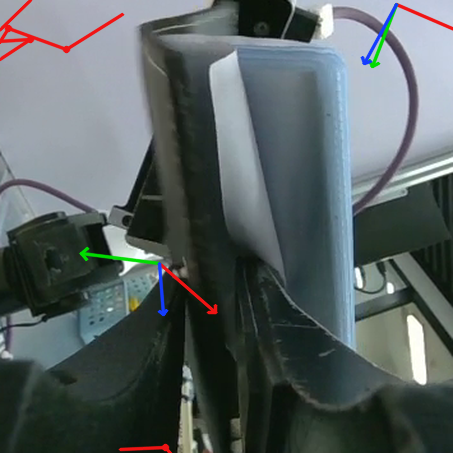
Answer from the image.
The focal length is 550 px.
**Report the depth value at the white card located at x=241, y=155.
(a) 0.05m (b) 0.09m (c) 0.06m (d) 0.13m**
d

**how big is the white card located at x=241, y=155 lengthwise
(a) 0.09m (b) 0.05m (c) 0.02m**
b

